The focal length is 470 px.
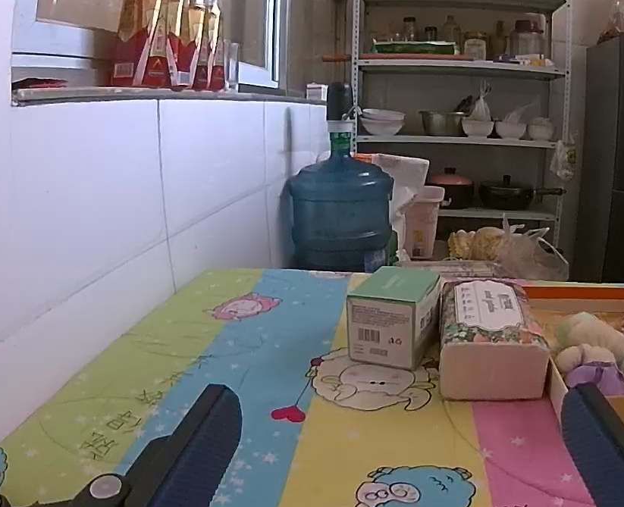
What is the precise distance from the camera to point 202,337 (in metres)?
0.49

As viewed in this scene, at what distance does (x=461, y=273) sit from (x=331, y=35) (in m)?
1.68

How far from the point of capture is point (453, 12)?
210.2 cm

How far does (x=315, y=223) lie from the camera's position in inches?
46.26

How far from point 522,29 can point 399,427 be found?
2322mm

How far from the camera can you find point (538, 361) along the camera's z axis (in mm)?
319

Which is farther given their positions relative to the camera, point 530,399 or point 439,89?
point 439,89

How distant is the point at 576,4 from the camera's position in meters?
1.93

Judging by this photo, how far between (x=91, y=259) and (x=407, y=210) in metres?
1.22

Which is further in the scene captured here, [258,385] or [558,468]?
[258,385]

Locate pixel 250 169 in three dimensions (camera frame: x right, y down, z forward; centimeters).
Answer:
(-12.9, -17.0, 94.0)

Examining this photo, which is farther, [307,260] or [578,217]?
[578,217]

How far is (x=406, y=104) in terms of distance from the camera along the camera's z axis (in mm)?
2262

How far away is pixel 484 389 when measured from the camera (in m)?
0.34

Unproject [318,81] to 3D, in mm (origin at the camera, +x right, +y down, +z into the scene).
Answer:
(7, -822, 2134)

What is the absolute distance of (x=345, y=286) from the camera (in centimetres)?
60.7

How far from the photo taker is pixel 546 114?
6.825 feet

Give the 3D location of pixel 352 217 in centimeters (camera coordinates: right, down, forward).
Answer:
(9.9, -8.8, 115.4)

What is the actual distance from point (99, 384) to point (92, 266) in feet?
0.42

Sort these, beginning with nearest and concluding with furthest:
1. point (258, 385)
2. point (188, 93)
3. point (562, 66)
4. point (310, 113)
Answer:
1. point (258, 385)
2. point (188, 93)
3. point (310, 113)
4. point (562, 66)

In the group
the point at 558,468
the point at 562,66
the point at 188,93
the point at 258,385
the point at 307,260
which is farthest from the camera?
the point at 562,66

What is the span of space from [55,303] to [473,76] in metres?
2.20

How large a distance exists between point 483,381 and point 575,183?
219.3 cm
